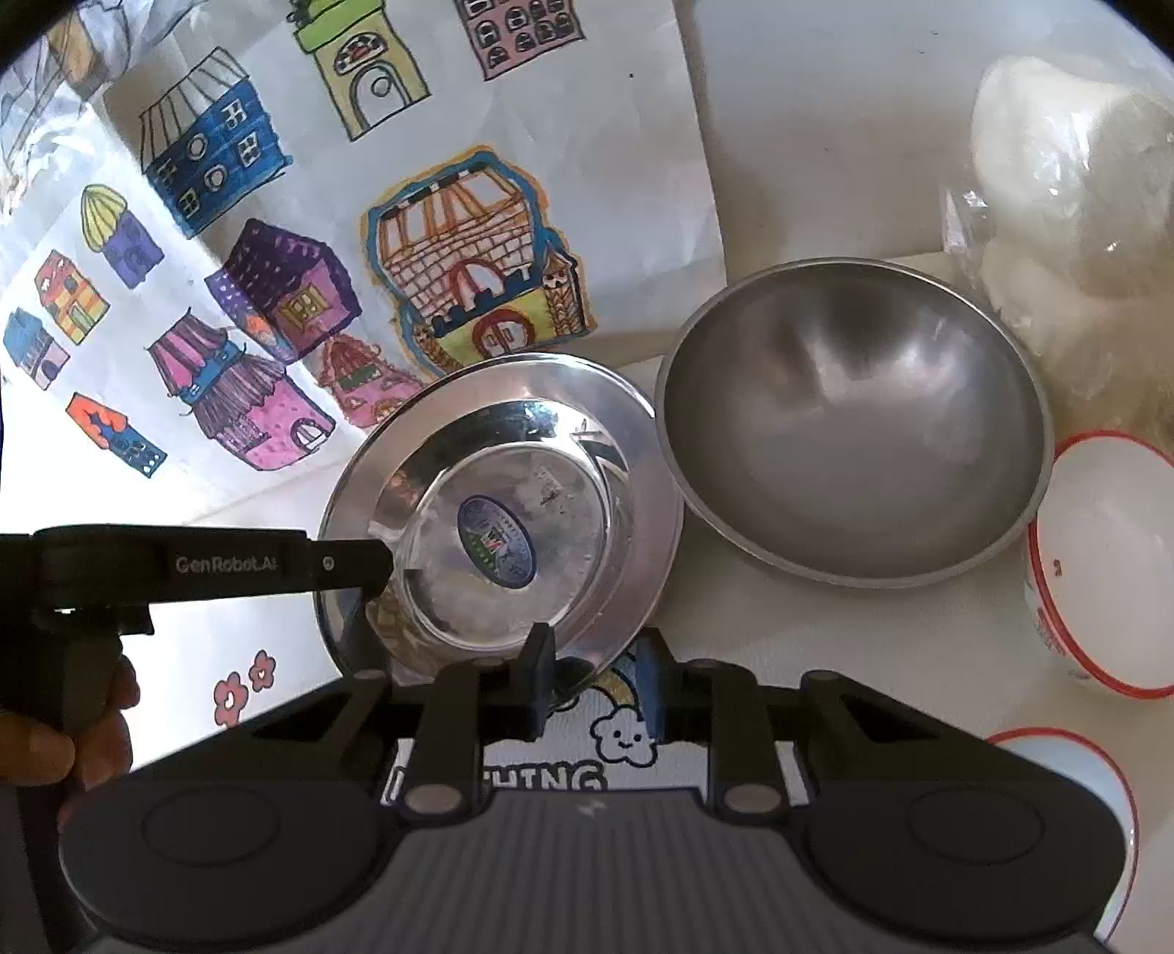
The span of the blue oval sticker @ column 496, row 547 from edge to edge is 2.5 cm.
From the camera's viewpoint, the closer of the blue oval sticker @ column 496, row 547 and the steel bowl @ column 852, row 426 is the steel bowl.
